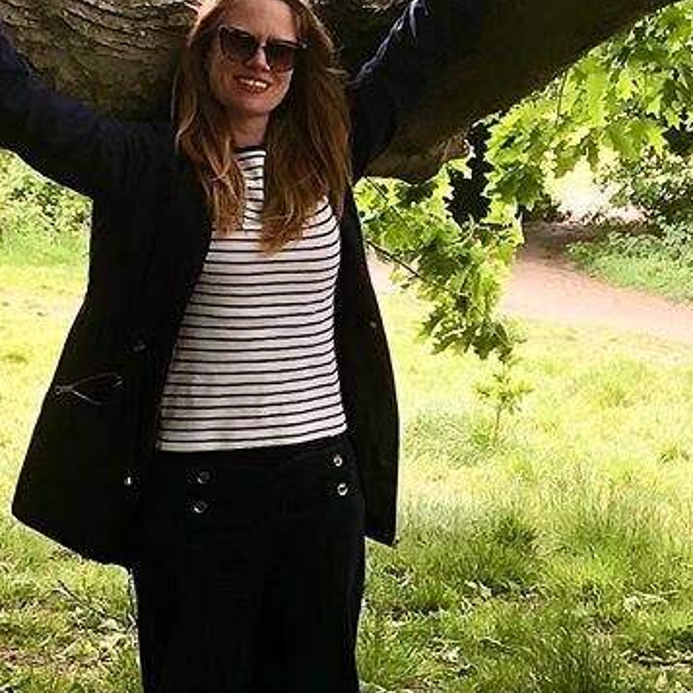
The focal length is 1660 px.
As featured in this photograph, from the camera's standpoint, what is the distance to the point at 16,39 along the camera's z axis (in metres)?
3.45

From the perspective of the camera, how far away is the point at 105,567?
7.36 meters

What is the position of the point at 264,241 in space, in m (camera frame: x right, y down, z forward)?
(-0.16, -0.20, 3.16)

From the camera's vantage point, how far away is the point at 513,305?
19.5 m

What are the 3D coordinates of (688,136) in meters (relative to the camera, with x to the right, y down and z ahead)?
(4.82, -2.96, 23.88)

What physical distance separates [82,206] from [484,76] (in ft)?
63.4

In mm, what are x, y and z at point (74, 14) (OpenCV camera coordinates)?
(-583, -711, 3561)

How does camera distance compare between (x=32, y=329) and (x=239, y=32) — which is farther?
(x=32, y=329)

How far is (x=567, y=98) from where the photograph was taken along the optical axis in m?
6.42

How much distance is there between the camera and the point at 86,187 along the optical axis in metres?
3.17

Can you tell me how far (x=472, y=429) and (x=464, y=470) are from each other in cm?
93

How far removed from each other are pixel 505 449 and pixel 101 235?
7.88 m

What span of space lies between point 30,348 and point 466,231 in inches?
246

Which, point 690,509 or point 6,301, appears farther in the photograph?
point 6,301

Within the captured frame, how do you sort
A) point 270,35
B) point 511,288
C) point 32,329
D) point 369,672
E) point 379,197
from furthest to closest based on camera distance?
point 511,288 > point 32,329 > point 379,197 > point 369,672 > point 270,35

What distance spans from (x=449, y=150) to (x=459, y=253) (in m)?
3.90

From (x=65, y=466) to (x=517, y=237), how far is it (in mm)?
5374

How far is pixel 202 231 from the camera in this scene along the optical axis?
3116 mm

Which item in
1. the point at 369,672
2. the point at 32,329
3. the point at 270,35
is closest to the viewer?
the point at 270,35

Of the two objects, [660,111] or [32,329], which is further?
[32,329]

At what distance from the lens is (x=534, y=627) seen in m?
6.62

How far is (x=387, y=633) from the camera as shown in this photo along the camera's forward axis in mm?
6581

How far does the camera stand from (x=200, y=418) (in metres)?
3.17
